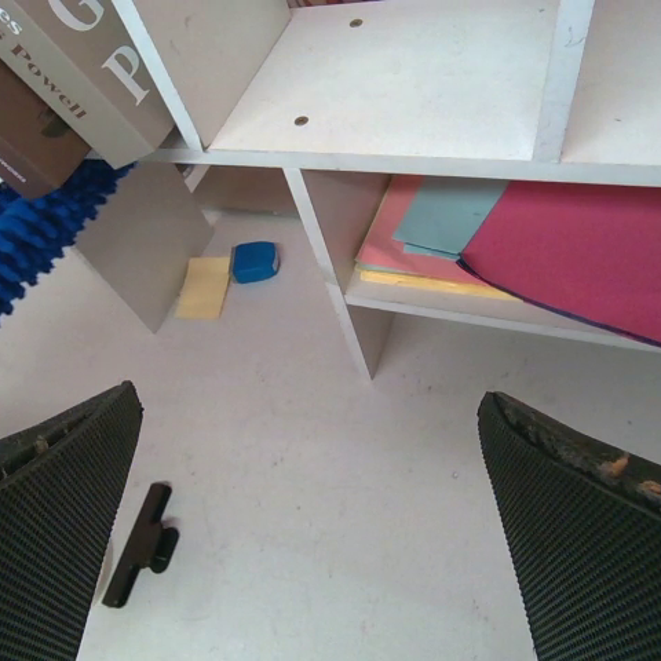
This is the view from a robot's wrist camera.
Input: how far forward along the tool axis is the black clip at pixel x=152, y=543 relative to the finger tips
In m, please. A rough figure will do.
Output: 0.07 m.
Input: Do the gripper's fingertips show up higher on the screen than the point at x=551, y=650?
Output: Yes.
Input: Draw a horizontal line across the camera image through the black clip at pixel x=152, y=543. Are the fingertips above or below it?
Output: Above.
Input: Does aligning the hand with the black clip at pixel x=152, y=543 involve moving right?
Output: No.
